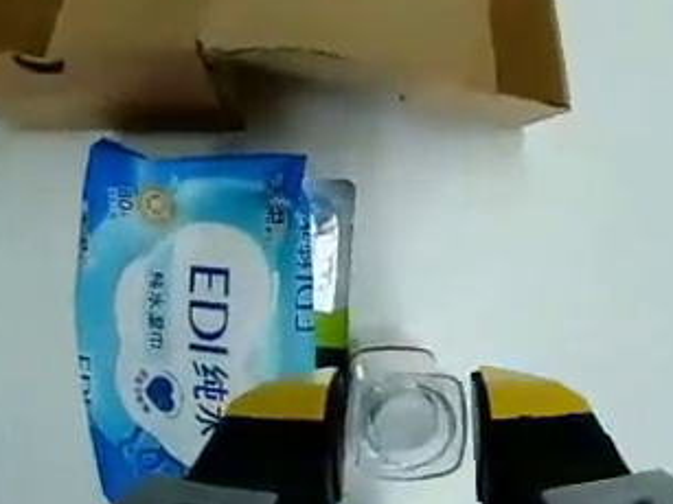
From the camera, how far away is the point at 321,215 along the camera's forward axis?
225 millimetres

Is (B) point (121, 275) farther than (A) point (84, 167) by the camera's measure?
No

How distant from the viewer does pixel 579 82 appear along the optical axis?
228 millimetres

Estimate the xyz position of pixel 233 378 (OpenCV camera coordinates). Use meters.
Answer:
(-0.043, 0.053, 0.184)

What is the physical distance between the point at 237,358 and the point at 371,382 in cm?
9.0

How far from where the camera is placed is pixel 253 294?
185 mm

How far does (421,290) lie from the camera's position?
0.222 m

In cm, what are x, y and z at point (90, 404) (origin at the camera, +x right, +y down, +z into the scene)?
(-11.8, 7.6, 19.0)

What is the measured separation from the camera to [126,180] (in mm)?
187

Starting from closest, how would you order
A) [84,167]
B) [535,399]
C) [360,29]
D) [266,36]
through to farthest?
[535,399] < [266,36] < [360,29] < [84,167]

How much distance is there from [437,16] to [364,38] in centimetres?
5.3

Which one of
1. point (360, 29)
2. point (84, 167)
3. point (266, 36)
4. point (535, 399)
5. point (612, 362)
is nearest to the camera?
point (535, 399)

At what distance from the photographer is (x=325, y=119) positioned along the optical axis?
23.2 centimetres

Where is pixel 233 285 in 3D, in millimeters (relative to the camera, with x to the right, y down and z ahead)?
(-42, 15, 186)

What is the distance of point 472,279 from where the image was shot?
0.222 metres

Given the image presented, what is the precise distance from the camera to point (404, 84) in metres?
0.164

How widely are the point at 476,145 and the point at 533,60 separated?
5.4 cm

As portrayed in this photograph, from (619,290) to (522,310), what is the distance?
59mm

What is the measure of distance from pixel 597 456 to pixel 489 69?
0.205m

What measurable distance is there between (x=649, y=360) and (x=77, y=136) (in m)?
0.351

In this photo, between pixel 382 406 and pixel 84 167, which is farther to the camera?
pixel 84 167

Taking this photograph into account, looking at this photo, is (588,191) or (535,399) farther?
(588,191)

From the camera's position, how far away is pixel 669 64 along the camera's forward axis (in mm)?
227
